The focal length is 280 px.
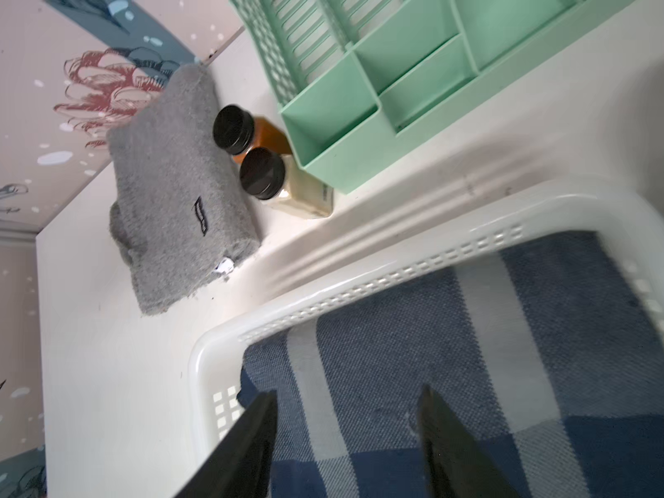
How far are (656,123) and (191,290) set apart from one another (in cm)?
50.5

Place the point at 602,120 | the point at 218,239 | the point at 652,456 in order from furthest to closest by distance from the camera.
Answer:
1. the point at 218,239
2. the point at 602,120
3. the point at 652,456

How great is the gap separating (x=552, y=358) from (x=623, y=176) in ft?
0.543

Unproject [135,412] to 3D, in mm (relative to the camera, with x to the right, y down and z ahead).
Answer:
(-309, 241, 457)

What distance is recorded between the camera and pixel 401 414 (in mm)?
198

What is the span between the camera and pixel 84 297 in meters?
0.556

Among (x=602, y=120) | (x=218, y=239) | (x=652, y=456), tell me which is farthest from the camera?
(x=218, y=239)

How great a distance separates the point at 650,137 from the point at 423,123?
0.175 meters

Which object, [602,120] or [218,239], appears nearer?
[602,120]

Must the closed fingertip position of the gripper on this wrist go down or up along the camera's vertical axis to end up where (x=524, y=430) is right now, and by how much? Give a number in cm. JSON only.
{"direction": "down", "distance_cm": 5.4}

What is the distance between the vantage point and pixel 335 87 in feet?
0.864

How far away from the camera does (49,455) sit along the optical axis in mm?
558

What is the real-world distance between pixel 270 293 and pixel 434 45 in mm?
307

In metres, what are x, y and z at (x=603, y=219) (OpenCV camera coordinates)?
(0.150, -0.015, 0.147)

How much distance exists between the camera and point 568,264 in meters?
0.156

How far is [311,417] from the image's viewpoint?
0.743ft

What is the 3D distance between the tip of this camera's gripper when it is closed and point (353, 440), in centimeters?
14.4

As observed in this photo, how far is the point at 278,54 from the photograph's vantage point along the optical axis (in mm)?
342

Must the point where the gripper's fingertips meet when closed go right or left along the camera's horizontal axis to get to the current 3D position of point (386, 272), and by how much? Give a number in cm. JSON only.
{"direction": "right", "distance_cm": 3.4}

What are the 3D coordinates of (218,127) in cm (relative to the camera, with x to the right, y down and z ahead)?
(-11.2, -11.3, 28.1)

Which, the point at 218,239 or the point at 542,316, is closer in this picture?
the point at 542,316

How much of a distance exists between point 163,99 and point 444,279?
476 millimetres

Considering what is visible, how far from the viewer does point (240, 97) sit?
41.9 centimetres

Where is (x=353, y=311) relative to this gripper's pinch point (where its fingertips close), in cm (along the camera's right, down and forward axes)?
(1.3, -0.5, 12.2)

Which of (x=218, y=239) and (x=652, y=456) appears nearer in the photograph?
(x=652, y=456)

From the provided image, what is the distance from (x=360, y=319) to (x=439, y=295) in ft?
0.197

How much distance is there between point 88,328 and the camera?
54.0 cm
